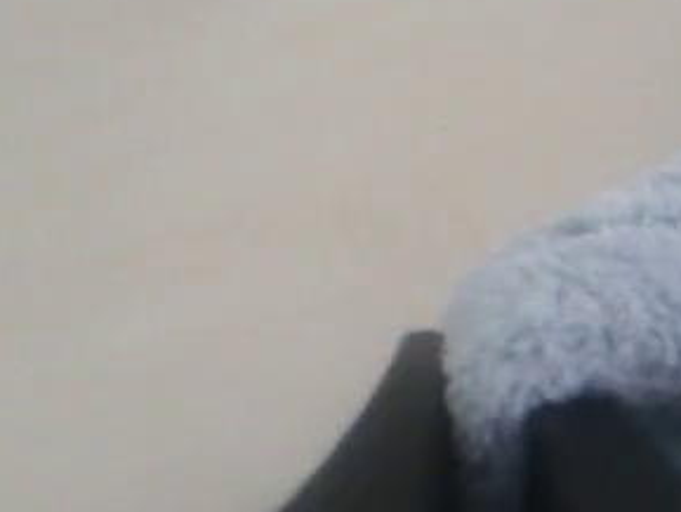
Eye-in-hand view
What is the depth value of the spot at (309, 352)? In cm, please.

35.3

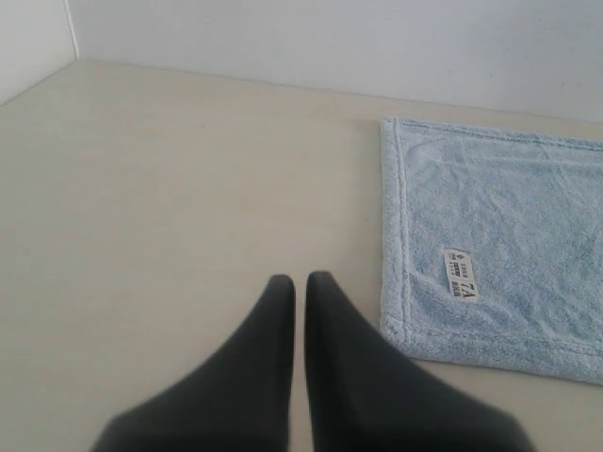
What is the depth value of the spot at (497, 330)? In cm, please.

33.3

